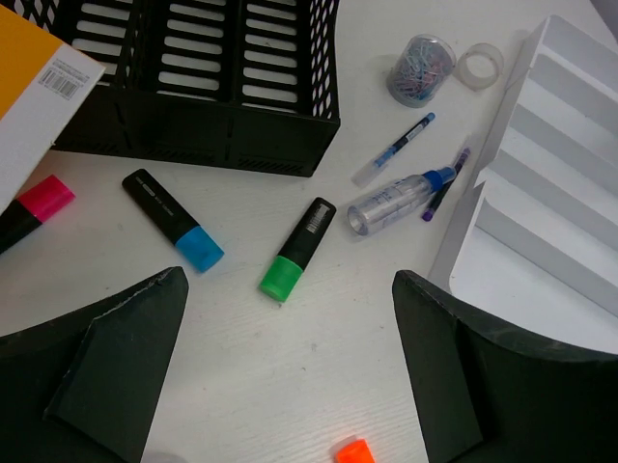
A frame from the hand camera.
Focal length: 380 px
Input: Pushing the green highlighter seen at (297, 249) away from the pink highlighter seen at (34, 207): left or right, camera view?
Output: right
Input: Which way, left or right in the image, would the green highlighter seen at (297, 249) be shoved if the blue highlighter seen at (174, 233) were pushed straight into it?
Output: right
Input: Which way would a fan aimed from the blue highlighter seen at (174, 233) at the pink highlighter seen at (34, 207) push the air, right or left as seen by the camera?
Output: left
